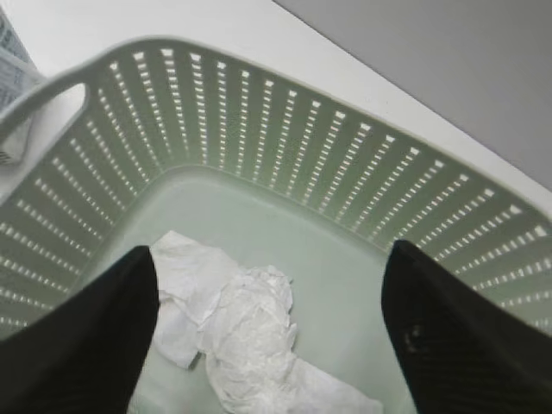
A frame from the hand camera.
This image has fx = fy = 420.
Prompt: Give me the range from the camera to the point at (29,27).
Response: About 35.0 centimetres

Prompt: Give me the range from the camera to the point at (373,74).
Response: About 38.5 centimetres

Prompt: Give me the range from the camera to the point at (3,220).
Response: About 20.8 centimetres

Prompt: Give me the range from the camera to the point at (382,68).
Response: About 39.4 centimetres

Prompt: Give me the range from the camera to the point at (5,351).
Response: About 7.0 centimetres

